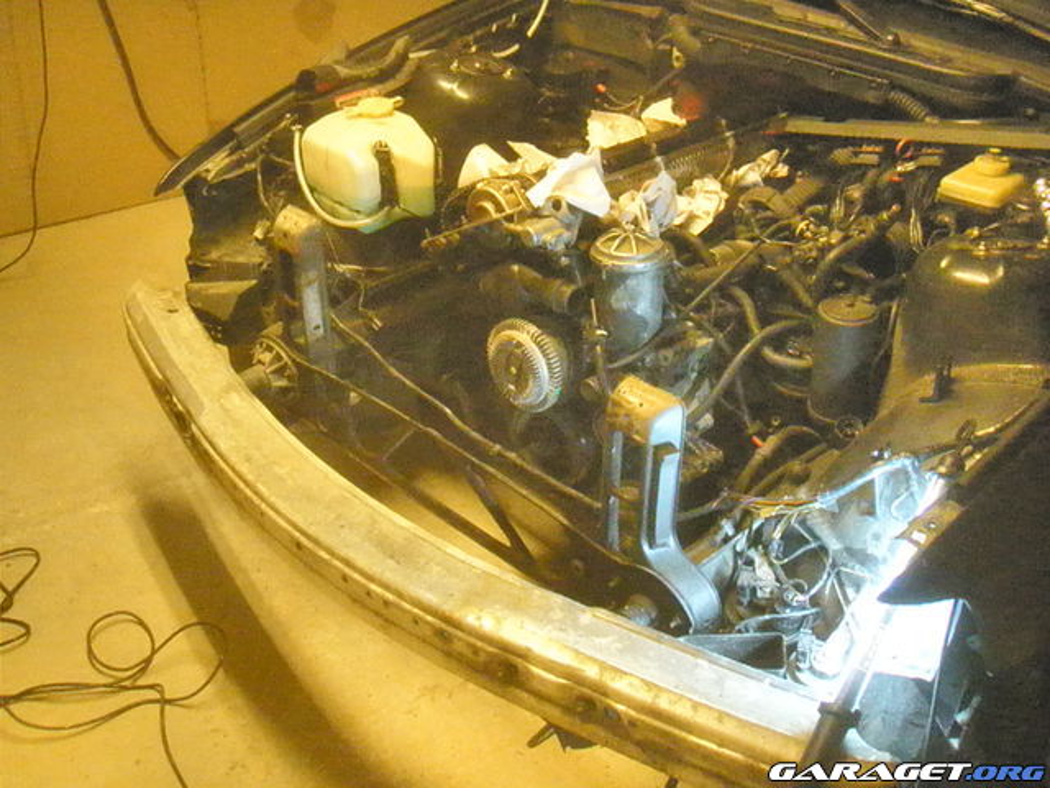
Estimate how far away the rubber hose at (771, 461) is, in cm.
190.0
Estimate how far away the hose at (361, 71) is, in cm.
238.0
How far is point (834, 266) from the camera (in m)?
2.02
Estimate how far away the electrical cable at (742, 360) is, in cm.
192.0
